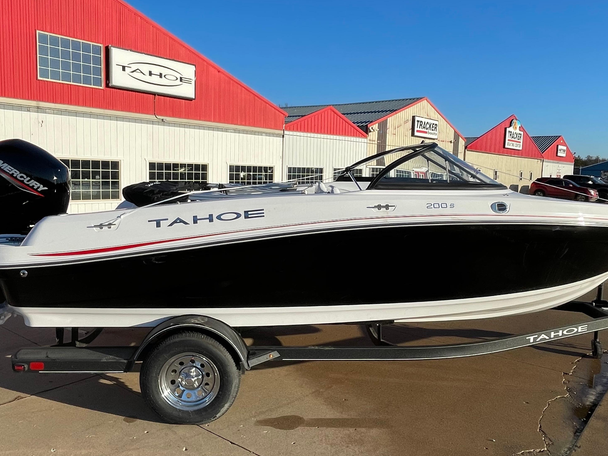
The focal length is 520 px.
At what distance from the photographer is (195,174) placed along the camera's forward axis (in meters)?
14.8

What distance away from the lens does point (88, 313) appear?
339 centimetres

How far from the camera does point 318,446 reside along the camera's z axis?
3.02 meters

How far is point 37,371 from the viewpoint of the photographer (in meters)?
3.28

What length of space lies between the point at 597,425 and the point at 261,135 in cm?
1412

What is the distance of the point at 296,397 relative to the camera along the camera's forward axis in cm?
368

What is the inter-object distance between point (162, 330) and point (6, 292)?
104 centimetres

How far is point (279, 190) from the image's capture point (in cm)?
430

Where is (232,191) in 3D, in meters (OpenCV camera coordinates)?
(-0.59, -0.30, 4.30)

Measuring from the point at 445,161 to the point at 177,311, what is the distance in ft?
7.32

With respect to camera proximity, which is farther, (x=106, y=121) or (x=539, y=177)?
(x=539, y=177)

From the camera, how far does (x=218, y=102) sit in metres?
15.1

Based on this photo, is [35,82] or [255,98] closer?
[35,82]

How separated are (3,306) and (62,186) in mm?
966

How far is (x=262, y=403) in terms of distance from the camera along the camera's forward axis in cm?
358

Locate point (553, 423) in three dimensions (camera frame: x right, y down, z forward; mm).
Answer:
(1620, 1271, 3315)

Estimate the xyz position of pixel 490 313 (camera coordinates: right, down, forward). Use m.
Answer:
(1.41, 0.64, 3.87)

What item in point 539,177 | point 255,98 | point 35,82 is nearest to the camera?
point 35,82

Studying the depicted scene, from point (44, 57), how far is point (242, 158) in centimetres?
601

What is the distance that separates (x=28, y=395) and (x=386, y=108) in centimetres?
2250

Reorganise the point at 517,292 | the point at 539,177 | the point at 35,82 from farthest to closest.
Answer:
the point at 539,177, the point at 35,82, the point at 517,292

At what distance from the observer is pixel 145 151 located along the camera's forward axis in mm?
13574

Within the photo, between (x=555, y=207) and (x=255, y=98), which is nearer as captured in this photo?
(x=555, y=207)
